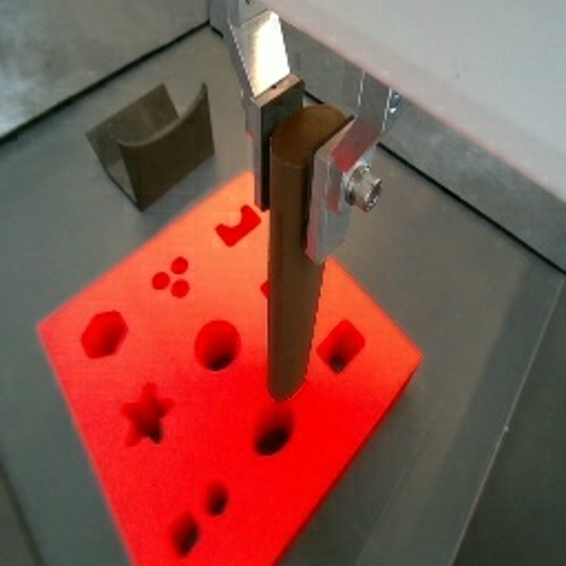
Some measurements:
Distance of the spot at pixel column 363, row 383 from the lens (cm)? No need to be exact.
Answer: Looks like 27 centimeters.
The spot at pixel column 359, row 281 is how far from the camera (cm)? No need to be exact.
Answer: 37 centimeters or so.
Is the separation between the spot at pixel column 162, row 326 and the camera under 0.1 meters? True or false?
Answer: false
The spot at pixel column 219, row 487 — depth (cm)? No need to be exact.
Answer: Somewhere near 24 centimeters.
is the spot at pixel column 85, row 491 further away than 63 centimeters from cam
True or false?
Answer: false
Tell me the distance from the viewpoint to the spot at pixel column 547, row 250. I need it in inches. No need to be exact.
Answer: Maybe 15 inches.
